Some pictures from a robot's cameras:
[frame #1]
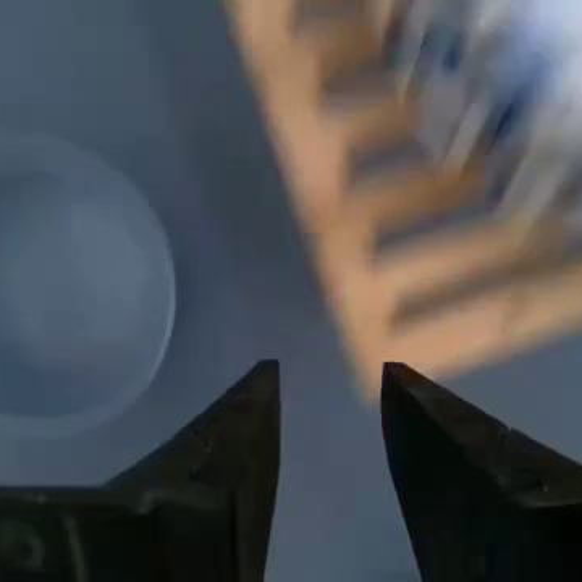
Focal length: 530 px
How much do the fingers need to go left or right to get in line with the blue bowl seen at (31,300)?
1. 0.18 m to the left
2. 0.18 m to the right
1. 0.18 m to the left
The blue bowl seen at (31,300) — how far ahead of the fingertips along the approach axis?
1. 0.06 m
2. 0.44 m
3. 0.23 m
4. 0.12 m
3. 0.23 m
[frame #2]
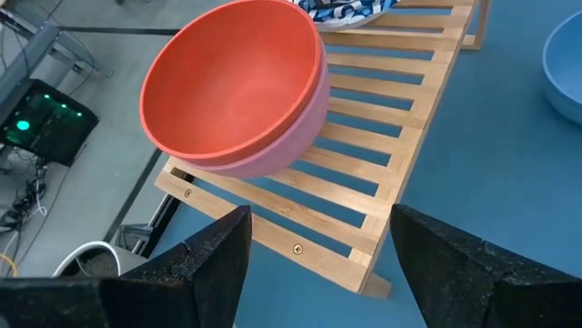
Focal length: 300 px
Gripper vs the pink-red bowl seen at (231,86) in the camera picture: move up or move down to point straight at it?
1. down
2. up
2. up
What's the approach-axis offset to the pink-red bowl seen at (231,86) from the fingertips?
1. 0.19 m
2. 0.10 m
1. 0.19 m
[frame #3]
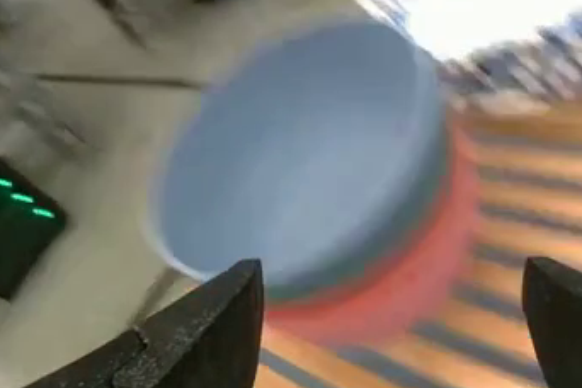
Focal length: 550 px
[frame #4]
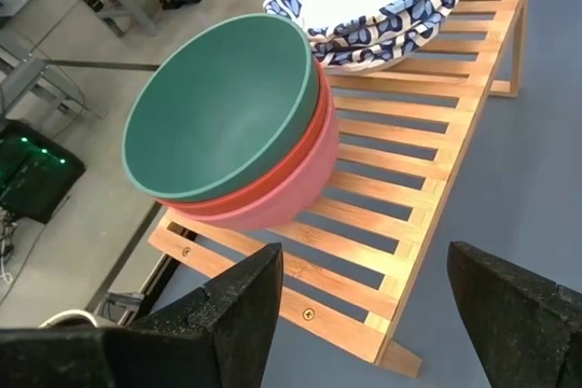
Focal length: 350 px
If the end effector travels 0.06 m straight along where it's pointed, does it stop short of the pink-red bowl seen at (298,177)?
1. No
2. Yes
2. Yes
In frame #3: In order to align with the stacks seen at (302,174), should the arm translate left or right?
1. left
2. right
1. left
